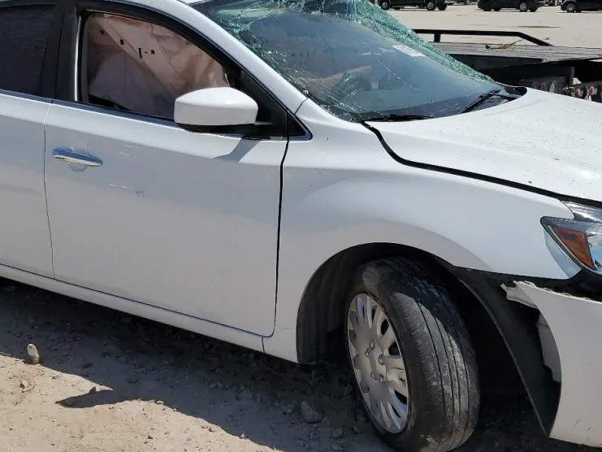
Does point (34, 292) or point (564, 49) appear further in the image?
point (564, 49)

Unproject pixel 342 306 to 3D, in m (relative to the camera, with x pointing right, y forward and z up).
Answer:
(0.16, 3.55, -0.31)

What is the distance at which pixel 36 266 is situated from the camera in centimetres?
430

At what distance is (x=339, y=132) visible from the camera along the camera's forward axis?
332cm

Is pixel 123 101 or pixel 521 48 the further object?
pixel 521 48

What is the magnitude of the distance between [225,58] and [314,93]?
0.40 m

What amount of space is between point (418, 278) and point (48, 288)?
1.99 metres

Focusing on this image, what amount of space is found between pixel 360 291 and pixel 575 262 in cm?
82

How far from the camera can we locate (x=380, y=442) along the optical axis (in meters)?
3.46

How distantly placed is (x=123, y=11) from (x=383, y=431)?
210 cm

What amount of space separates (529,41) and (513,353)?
7552 mm

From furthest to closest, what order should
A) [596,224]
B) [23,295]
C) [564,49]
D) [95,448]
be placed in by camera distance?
[564,49] → [23,295] → [95,448] → [596,224]

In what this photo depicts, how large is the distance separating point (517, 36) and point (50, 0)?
5.52 m

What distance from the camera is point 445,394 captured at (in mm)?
3084

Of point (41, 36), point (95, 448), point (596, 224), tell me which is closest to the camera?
point (596, 224)

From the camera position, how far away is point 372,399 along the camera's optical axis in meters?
3.40

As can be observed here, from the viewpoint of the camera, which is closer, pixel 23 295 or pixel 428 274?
pixel 428 274

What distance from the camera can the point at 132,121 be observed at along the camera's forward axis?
12.7 ft

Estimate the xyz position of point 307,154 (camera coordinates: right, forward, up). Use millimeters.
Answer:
(24, 3351, 262)

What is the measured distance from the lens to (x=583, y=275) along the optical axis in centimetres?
279

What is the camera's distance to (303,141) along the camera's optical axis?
3.39m

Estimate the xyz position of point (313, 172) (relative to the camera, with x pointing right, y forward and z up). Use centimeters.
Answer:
(5, 331, 19)

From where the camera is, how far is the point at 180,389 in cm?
397
